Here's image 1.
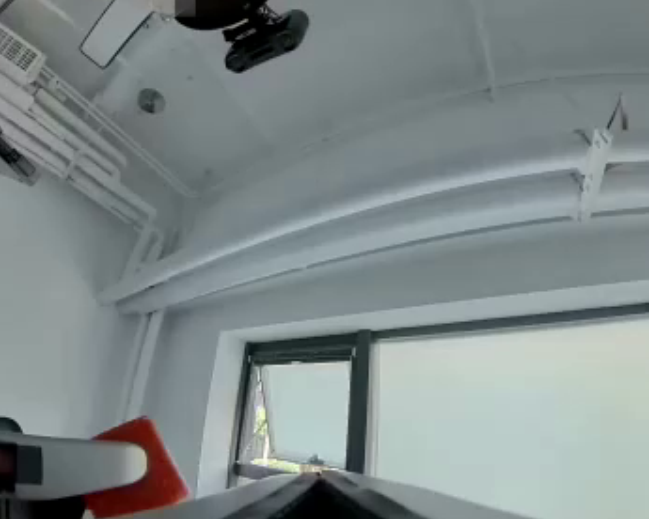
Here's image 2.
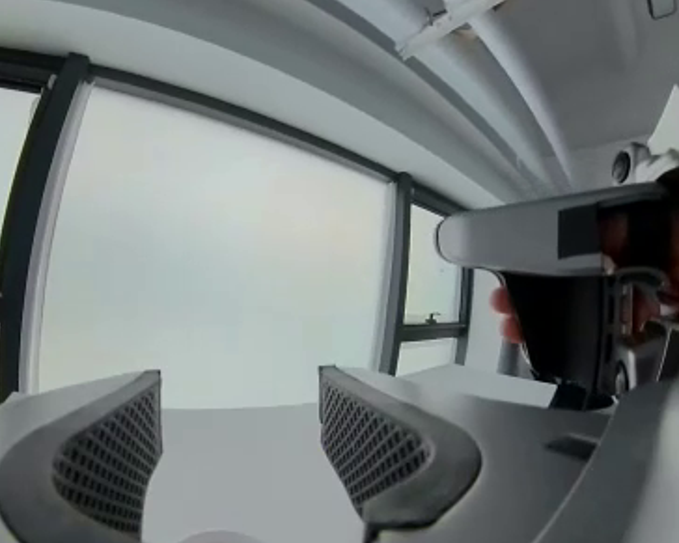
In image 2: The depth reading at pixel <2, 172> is 0.44 meters.
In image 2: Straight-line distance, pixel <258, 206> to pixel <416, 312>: 1.20 meters.
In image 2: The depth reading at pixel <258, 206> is 1.08 meters.
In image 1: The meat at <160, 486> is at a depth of 0.12 meters.
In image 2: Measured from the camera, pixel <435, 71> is 1.01 meters away.
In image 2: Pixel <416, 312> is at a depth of 1.82 meters.
